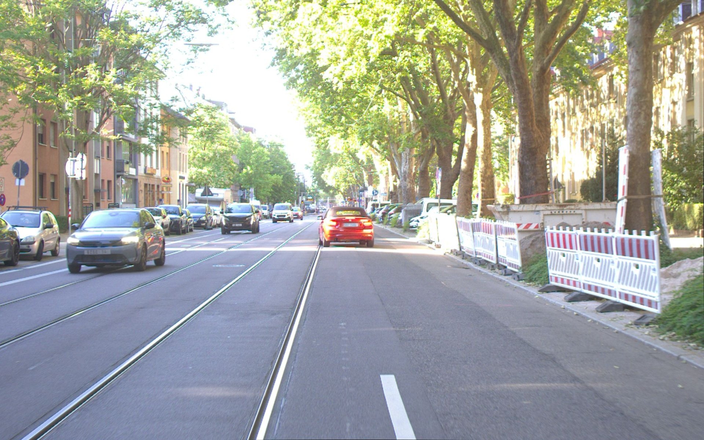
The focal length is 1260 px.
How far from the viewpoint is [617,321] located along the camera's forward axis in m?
16.6

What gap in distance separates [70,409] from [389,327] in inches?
259

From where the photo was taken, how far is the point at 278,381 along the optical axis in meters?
10.8

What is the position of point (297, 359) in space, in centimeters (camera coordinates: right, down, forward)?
(-52, 142, 1241)

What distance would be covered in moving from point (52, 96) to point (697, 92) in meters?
31.2

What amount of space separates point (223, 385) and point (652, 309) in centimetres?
765

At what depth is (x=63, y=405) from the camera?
9.57 meters

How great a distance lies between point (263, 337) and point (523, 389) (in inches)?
181

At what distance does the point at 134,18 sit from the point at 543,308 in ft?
140

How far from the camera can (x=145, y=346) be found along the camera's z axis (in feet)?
44.1

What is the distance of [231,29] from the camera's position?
6304cm

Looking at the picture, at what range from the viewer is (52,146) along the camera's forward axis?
67.0 meters

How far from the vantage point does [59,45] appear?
6319cm

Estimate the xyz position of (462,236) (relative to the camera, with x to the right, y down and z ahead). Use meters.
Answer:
(3.53, 0.64, 39.30)

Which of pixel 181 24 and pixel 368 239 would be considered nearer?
pixel 368 239

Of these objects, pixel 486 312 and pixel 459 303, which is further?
pixel 459 303

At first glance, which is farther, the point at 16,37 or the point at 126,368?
the point at 16,37

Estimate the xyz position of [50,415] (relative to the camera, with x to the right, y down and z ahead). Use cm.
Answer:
(-217, 144, 911)

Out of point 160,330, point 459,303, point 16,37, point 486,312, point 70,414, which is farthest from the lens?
point 16,37

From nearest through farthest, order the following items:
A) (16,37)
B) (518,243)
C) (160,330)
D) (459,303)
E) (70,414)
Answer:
(70,414)
(160,330)
(459,303)
(518,243)
(16,37)

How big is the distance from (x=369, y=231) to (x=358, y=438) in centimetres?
3491

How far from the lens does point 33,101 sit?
5695 centimetres

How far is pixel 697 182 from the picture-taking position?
53.0m
